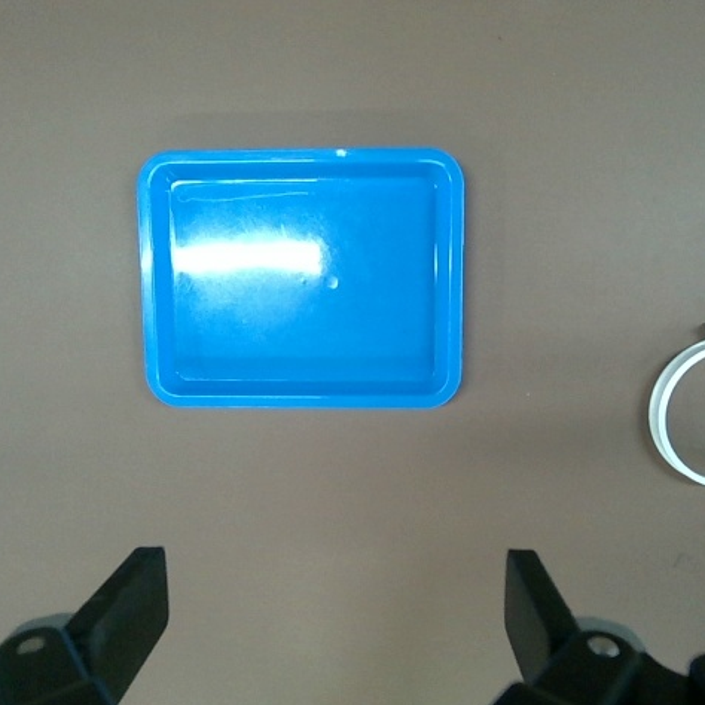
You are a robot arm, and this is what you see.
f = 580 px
Would the centre of the photo get closer to the blue tray located at (x=159, y=283) if the blue tray located at (x=159, y=283) were nudged slightly leftward?
a. no
b. yes
a
Would pulling the blue tray located at (x=159, y=283) to the right bring it closer to the centre of the photo?
a. no
b. yes
b
Imagine arms parked at each side of the frame. Which arm, right or left, would need to stretch less to reach the white clamp?
a. left
b. right
b
If this photo were rotated a quarter turn clockwise, which part would the white clamp end up in, top or bottom?
a. bottom
b. top
a
